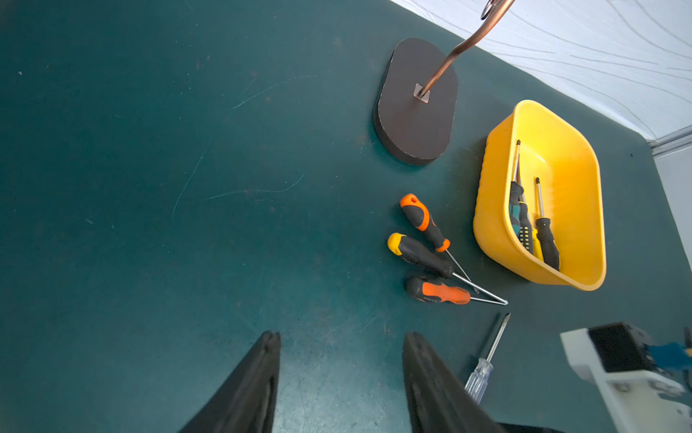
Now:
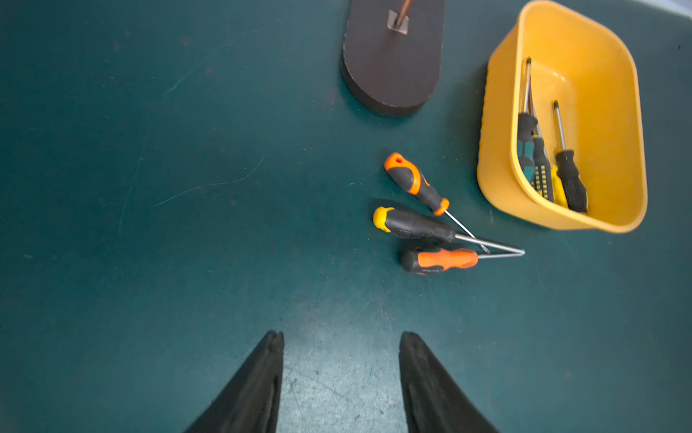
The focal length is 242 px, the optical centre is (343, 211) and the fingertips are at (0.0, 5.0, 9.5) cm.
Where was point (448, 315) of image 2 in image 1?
[440, 343]
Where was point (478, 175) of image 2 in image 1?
[474, 226]
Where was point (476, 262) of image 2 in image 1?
[468, 301]
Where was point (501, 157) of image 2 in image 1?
[495, 213]
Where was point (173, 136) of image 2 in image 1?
[231, 144]
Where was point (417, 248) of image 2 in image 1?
[422, 277]
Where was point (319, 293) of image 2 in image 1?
[333, 301]
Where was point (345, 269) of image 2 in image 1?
[358, 284]
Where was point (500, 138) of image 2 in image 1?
[495, 197]
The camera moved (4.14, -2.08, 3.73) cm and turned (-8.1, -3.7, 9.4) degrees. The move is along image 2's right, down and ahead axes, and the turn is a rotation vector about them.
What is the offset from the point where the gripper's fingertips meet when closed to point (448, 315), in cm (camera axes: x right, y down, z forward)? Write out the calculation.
Same point in image 1: (440, 343)
Lens distortion: small, but non-square pixels can throw off triangulation
Depth by eye ≈ 24.9 cm
Right of the camera ≈ 10.9 cm
Down from the camera ≈ 10.0 cm
From the fingertips = (right, down, depth) − fingertips = (10.9, 10.0, 24.9) − (0.0, 5.0, 9.5) = (10.9, 5.0, 15.4) cm
If I closed now, would that point be between the fingertips? no
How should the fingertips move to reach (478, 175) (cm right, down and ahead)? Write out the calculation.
Same point in image 1: (474, 226)
Lens distortion: small
Corrected for the turn = (474, 226) rotated by (8.1, 3.7, -9.4) degrees = (494, 168)
Disparity in x = 494 − 478 = 16 px
Pixels from centre = 494 − 343 = 151 px
Depth = (focal length × move right − pixels from centre × move ahead) ÷ disparity = (242 × 4.14 − 151 × 3.73) ÷ 16 = (1001.88 − 563.23) ÷ 16 = 438.65 ÷ 16 = 27.4 cm
Right of the camera ≈ 15.3 cm
Down from the camera ≈ -3.8 cm
From the fingertips = (right, down, depth) − fingertips = (15.3, -3.8, 27.4) − (0.0, 5.0, 9.5) = (15.3, -8.8, 17.9) cm
If I closed now, would that point be between the fingertips? no
